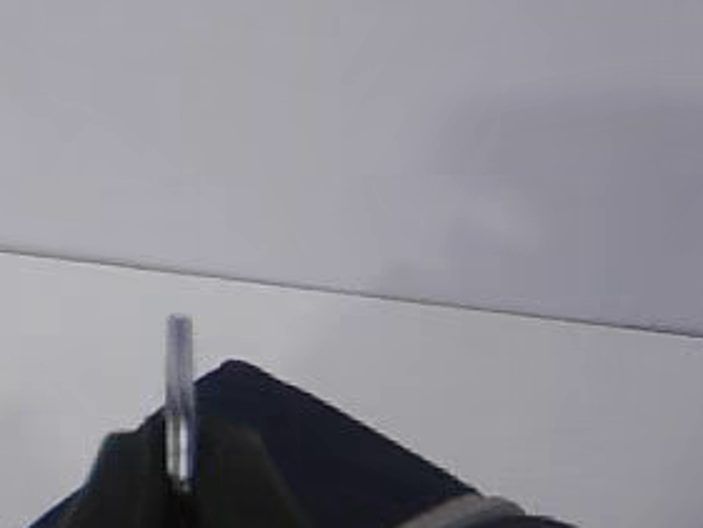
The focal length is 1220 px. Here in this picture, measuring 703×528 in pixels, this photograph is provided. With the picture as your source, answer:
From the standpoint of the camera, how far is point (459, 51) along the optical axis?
1.342ft

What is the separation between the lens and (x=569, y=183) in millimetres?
437

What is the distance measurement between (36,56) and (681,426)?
0.882 feet

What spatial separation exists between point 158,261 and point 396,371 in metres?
0.128

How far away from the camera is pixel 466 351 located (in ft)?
1.537

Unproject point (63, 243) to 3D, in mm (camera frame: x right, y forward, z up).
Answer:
(-130, 546, 9)

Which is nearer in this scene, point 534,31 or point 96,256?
point 534,31

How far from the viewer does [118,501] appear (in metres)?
0.098

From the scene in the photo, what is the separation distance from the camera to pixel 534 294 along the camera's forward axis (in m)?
0.479

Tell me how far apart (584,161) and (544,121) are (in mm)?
21

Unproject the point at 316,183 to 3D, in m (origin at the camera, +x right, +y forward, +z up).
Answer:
(-0.013, 0.471, 0.031)

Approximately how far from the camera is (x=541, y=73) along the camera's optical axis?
40.7cm

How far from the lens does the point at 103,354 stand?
501 mm

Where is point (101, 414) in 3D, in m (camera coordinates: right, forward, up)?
(-0.099, 0.478, -0.060)

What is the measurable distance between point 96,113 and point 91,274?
0.087m

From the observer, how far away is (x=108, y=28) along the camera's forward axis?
44.3 centimetres

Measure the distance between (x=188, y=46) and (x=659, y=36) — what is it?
15.9cm

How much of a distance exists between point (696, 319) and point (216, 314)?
18.2cm

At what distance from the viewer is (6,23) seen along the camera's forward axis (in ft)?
1.492
